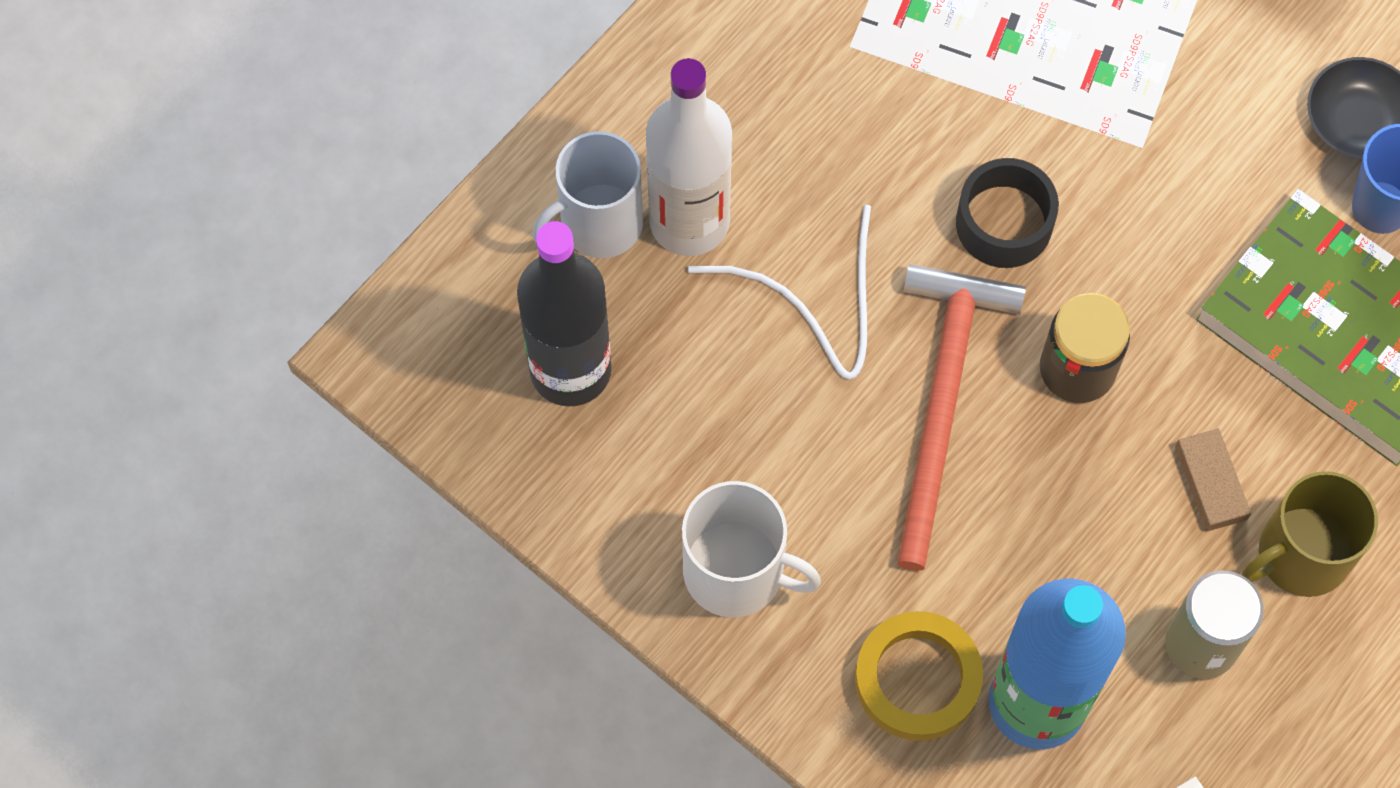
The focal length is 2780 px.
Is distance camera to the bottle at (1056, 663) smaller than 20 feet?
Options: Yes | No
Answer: Yes
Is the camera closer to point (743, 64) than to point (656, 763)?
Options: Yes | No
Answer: Yes
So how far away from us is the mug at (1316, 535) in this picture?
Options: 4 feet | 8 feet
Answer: 8 feet
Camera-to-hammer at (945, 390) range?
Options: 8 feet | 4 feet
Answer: 8 feet
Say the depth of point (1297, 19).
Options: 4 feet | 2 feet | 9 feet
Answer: 9 feet
